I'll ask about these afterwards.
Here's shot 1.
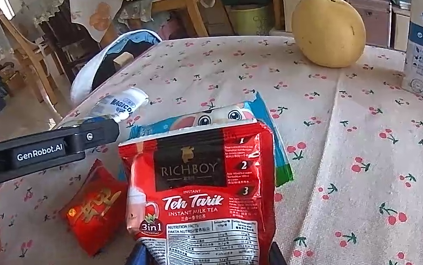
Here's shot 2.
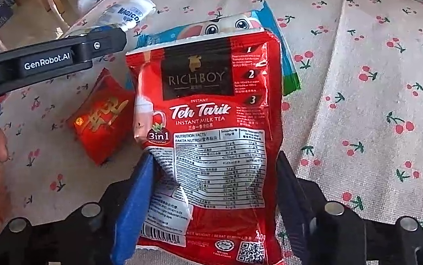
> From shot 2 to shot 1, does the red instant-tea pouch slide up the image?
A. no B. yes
A
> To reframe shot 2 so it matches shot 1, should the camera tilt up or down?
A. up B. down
A
